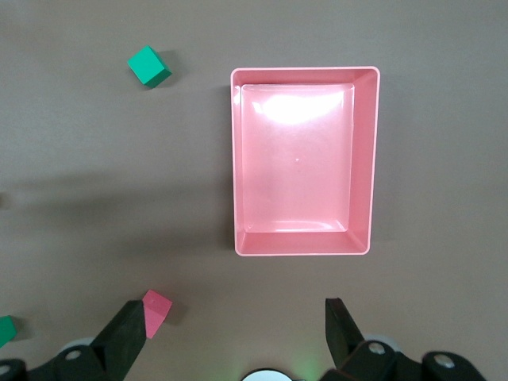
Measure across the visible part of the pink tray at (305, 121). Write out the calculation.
Real span ≈ 32.2 cm
Opposite edges: (305, 68), (307, 254)
Span in the image = √((307 − 305)² + (254 − 68)²) = 186 px
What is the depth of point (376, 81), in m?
0.496
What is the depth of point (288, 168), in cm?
62.2
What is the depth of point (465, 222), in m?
0.637
